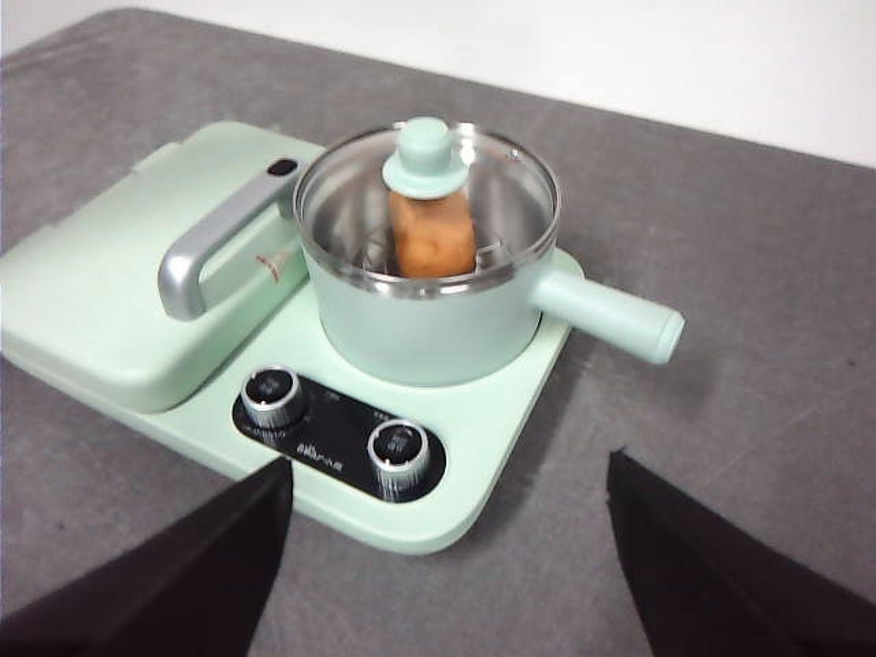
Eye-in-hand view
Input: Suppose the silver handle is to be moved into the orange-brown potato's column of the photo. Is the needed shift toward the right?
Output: yes
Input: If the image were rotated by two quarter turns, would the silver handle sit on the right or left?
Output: right
